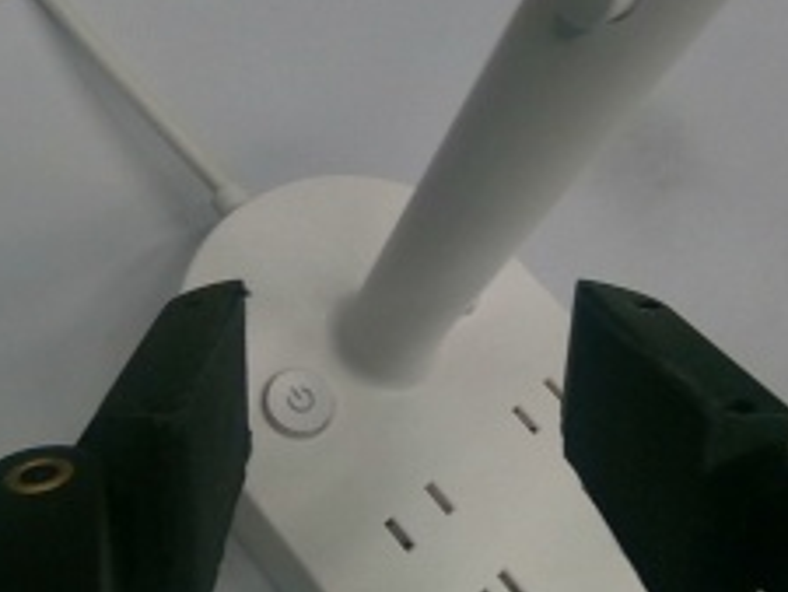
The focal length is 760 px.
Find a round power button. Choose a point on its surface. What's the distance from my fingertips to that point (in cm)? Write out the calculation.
Where the fingertips would meet: pixel (405, 341), depth ≈ 11.4 cm
Round power button: pixel (299, 397), depth ≈ 17.0 cm
Ahead = object depth - fingertip depth = 17.0 - 11.4 = 5.6 cm
Right of the fingertips ≈ -1.9 cm
Down from the fingertips ≈ 1.6 cm
Total distance = √(ahead² + right² + down²) = √(5.6² + (-1.9)² + 1.6²) = 6.1 cm
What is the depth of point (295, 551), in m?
0.16
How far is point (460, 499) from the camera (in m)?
0.17
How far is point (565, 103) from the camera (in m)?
0.10
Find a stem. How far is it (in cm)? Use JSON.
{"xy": [509, 117], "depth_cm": 10.8}
